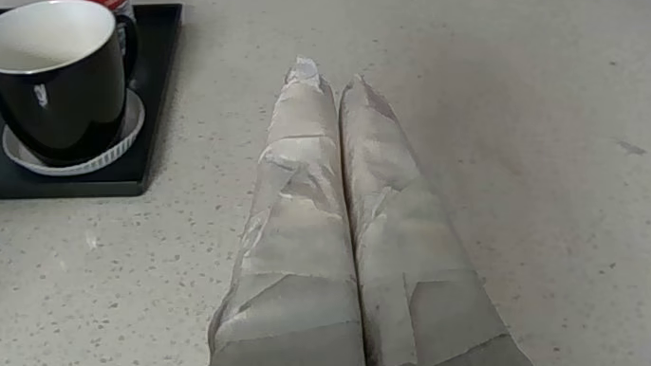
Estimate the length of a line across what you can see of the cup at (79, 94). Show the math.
Real size ≈ 11.2 cm
Edge pixels: (33, 3), (106, 148)
Apparent size = √((106 − 33)² + (148 − 3)²) = 162 px
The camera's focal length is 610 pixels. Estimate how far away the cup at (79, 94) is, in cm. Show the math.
Distance from the camera = focal length × real size ÷ apparent size = 610 × 11.2 ÷ 162 = 42.2 cm
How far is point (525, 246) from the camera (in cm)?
38.4
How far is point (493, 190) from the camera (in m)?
0.416
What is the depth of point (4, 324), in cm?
34.6
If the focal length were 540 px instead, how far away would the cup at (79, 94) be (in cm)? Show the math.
Distance from the camera = focal length × real size ÷ apparent size = 540 × 11.2 ÷ 162 = 37.3 cm
